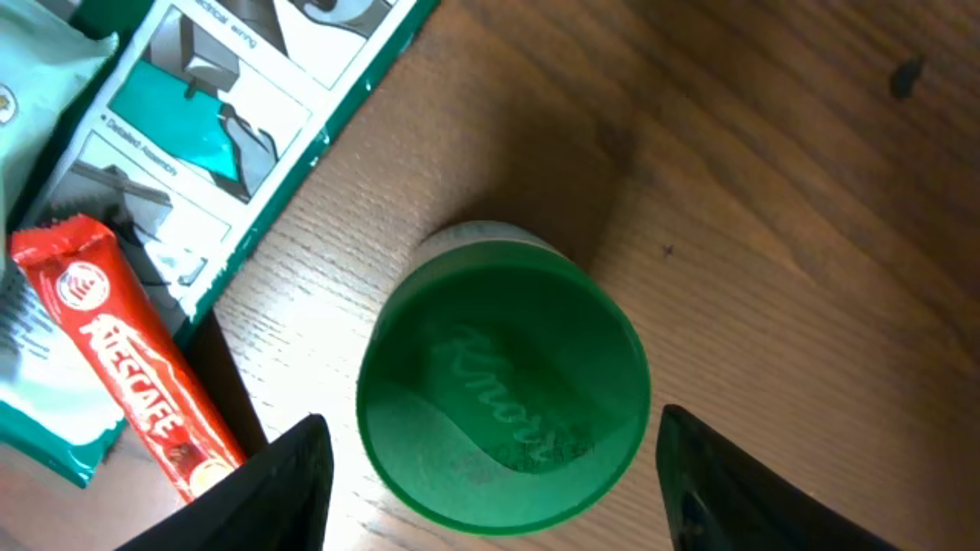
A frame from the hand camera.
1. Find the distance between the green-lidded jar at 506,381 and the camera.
Relative to the camera, the green-lidded jar at 506,381 sits at a depth of 109 mm.
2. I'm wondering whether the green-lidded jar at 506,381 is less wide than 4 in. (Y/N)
Y
